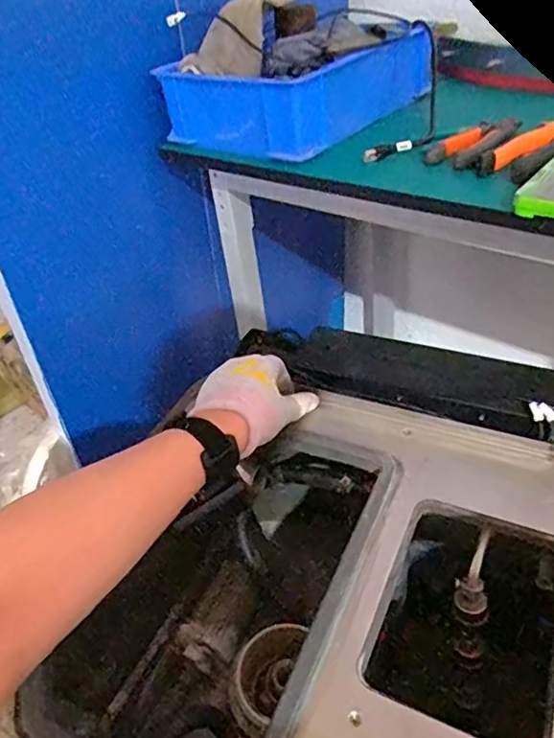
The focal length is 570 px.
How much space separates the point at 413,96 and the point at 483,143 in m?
0.25

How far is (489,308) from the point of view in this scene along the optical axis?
1.44 metres

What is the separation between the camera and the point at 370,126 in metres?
0.77

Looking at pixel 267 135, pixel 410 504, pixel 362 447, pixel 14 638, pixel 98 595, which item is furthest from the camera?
pixel 267 135

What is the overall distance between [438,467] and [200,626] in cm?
28.8

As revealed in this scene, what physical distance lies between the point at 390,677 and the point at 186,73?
0.71m

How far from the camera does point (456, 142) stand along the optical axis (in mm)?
641

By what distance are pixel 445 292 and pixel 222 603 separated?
3.494 feet

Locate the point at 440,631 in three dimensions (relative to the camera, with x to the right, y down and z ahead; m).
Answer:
(0.139, 0.223, 0.485)

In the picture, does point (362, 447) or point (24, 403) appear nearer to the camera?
point (362, 447)

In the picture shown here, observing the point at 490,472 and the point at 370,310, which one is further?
the point at 370,310

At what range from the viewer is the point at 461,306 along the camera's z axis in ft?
4.77

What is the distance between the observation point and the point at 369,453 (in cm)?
50.5

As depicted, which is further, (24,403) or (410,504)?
(24,403)

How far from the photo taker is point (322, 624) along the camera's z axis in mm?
382

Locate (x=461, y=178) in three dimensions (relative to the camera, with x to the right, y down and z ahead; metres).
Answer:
(0.197, -0.203, 0.610)

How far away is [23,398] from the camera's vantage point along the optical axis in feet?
4.86

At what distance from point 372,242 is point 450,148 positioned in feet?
2.39

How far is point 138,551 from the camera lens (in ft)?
1.27

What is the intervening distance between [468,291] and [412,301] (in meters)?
0.14

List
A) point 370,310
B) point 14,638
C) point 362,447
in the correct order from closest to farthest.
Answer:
point 14,638
point 362,447
point 370,310

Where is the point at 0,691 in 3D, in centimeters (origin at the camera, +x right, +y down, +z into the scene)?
(-14.3, 16.6, 29.4)

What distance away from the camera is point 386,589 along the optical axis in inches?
16.00
